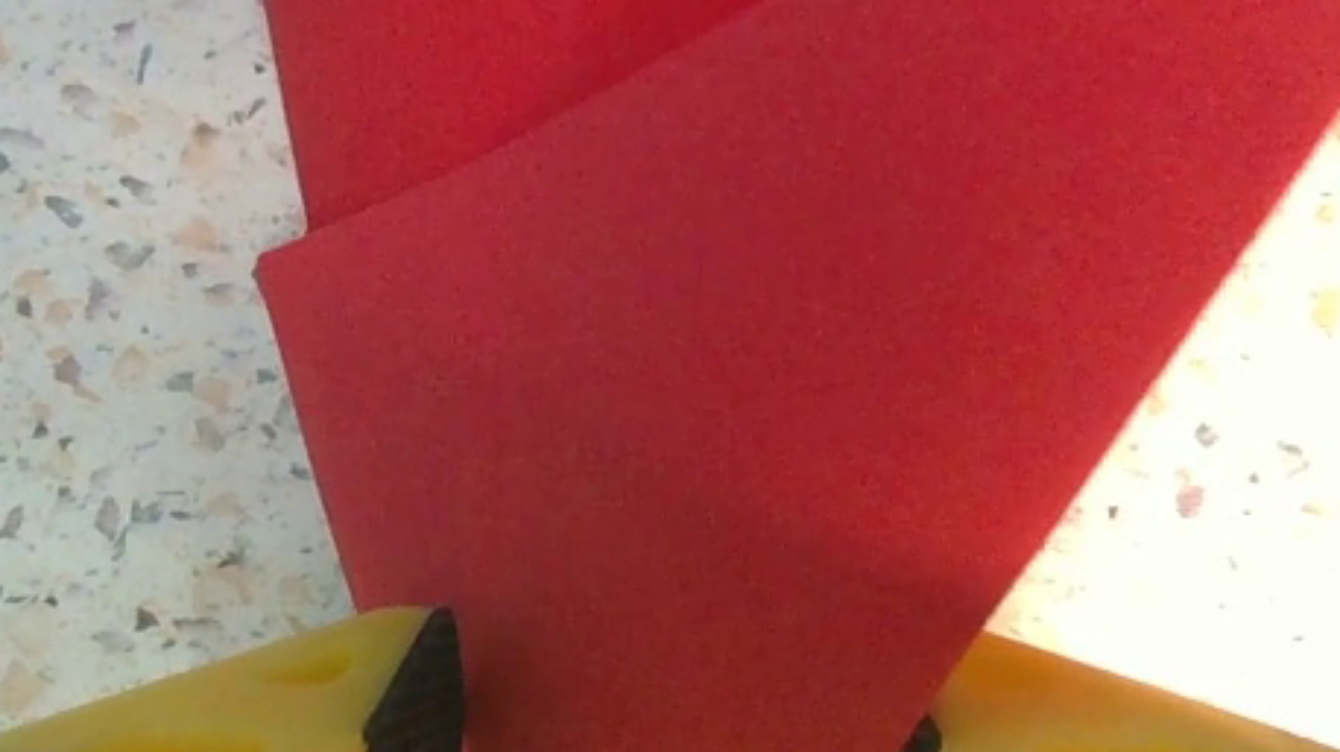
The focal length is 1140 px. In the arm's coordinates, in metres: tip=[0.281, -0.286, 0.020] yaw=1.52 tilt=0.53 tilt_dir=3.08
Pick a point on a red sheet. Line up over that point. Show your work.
Red sheet: at (715, 381)
Where the gripper would land: (650, 668)
Offset right in the picture ≈ 0.005 m
Offset up in the picture ≈ 0.024 m
Picture right, in the arm's axes = (cos(yaw), sin(yaw)) = (cos(1.52), sin(1.52)) = (0.051, 0.999)
Picture up, in the arm's axes = (-sin(yaw), cos(yaw)) = (-0.999, 0.051)
Move = offset right * picture right + offset up * picture up = 0.005 * (0.051, 0.999) + 0.024 * (-0.999, 0.051) = (-0.024, 0.006) m
New position = tip + move = (0.281, -0.286) + (-0.024, 0.006) = (0.257, -0.280) m
Length of the move = sqrt((-0.024)^2 + 0.006^2) = 0.025 m
Lined up before moving (within 0.02 m)? 0.025 >= 0.02, so no
